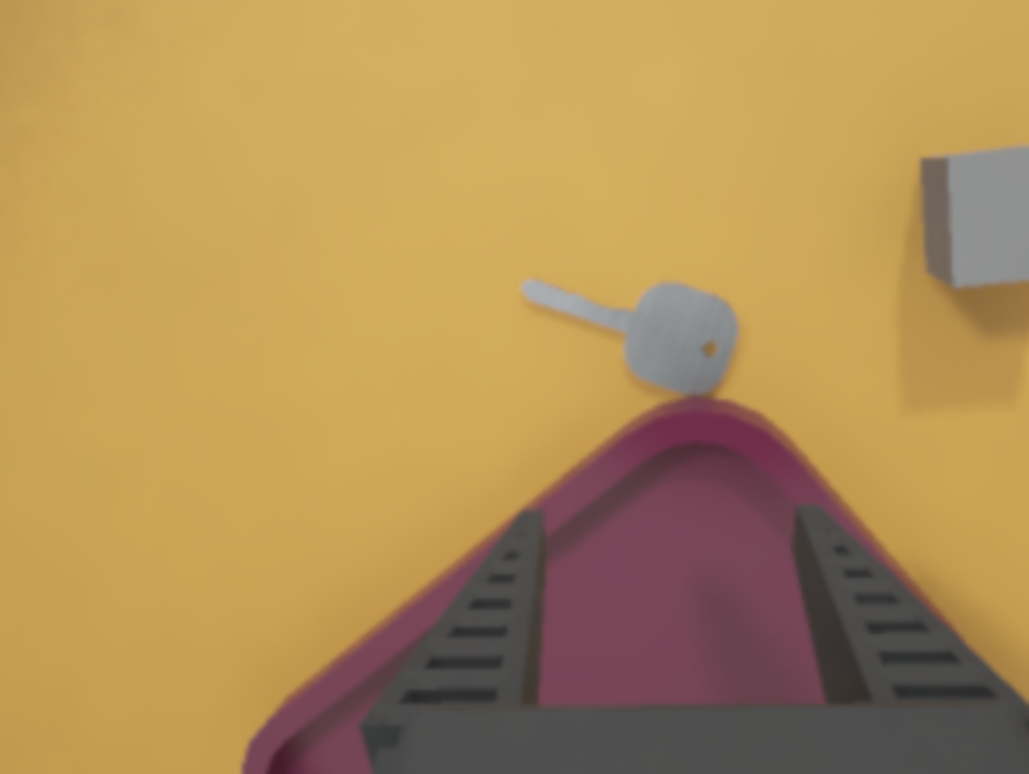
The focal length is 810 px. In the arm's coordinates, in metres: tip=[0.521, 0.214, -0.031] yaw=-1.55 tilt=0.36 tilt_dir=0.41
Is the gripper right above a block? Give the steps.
Block: at (1006, 215)
Spot straight below the gripper: (684, 436)
Offset right in the picture ≈ 0.067 m
Offset up in the picture ≈ 0.056 m
Picture right, in the arm's axes = (cos(yaw), sin(yaw)) = (cos(-1.55), sin(-1.55)) = (0.021, -1.000)
Picture up, in the arm's axes = (-sin(yaw), cos(yaw)) = (1.000, 0.021)
Move = offset right · picture right + offset up · picture up = 0.067 · (0.021, -1.000) + 0.056 · (1.000, 0.021) = (0.057, -0.066) m
Target = tip + move = (0.521, 0.214) + (0.057, -0.066) = (0.578, 0.148) m
Distance to move = √(0.057² + (-0.066)²) = 0.087 m
Lined up (within 0.02 m)? 0.087 ≥ 0.02, so no
